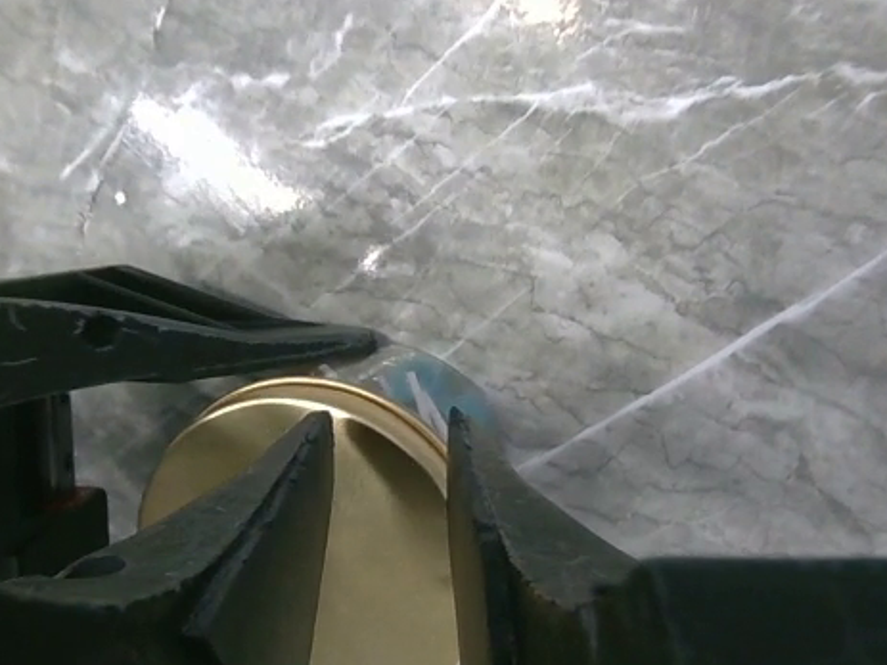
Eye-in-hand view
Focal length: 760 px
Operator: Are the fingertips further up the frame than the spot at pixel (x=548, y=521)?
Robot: yes
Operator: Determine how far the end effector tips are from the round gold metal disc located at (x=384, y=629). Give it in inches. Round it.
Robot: 2 inches
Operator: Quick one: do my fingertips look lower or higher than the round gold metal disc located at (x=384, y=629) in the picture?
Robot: higher
